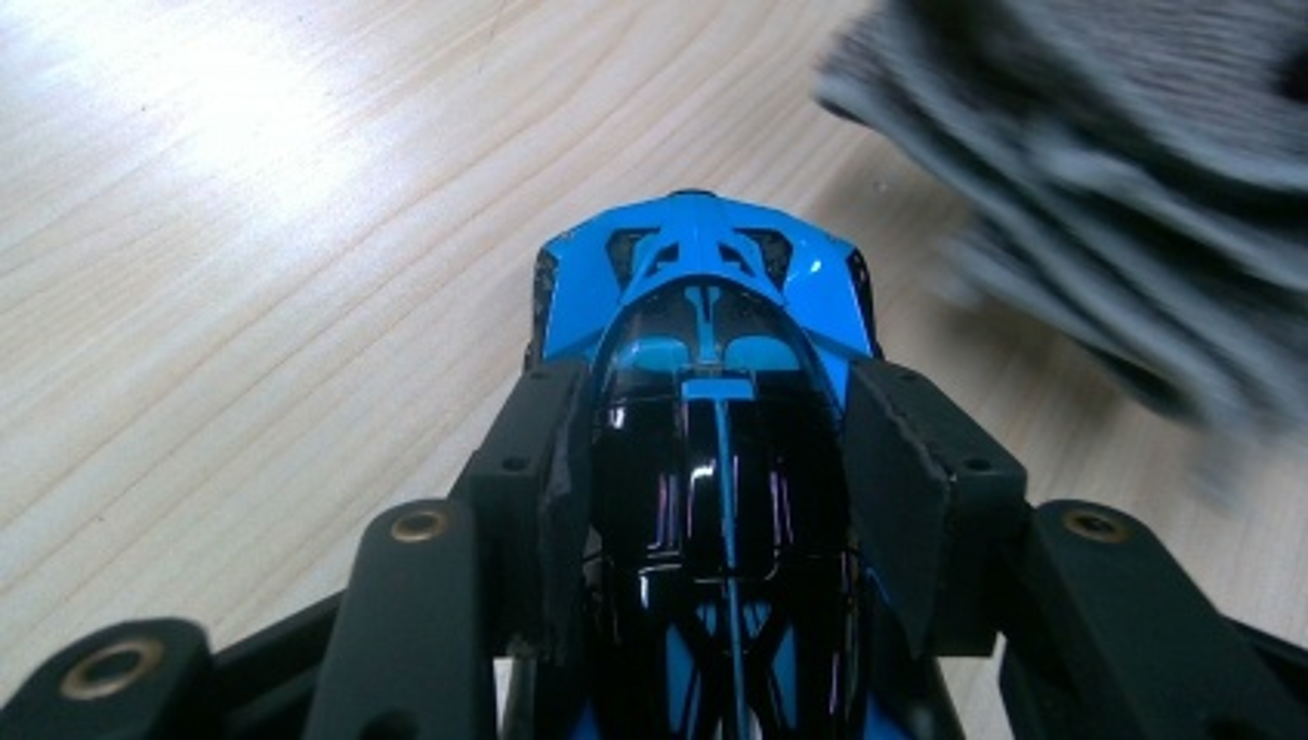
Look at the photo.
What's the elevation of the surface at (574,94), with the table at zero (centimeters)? It's 0 centimetres up.
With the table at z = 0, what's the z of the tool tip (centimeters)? The drop is 3 centimetres.
